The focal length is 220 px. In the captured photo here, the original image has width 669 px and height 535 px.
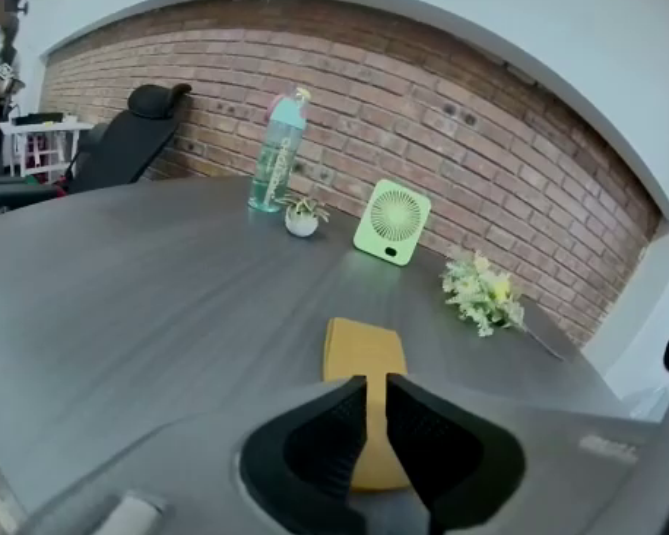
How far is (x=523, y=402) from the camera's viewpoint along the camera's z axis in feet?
0.637

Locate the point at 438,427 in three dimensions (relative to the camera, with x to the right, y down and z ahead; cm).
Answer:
(3.6, 6.0, 6.4)

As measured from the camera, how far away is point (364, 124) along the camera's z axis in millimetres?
628

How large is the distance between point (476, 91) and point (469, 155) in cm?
21.8

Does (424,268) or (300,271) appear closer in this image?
(300,271)

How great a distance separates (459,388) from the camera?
0.205 meters

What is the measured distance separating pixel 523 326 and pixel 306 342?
1.451ft

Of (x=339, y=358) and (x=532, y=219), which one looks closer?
(x=339, y=358)

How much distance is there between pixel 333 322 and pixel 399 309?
0.446 ft

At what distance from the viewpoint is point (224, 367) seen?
165 millimetres

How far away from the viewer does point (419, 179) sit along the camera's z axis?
0.642 meters

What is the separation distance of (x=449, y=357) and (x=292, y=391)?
0.660ft

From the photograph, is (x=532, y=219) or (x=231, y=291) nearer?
(x=231, y=291)

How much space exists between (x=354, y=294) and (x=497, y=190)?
636 mm

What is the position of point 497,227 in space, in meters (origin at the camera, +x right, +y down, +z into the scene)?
(0.552, -0.143, 0.618)

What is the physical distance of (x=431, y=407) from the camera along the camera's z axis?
0.227ft

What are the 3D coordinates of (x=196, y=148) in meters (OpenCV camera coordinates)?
(-0.587, -0.481, 0.809)

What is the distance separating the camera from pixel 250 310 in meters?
0.230

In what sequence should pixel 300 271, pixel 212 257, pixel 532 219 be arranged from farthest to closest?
pixel 532 219 > pixel 300 271 > pixel 212 257

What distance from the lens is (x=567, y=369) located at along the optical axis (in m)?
0.281

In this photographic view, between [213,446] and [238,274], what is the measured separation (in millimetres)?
198

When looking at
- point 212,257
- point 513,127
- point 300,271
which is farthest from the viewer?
point 513,127

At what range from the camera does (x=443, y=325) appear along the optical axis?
31.5cm
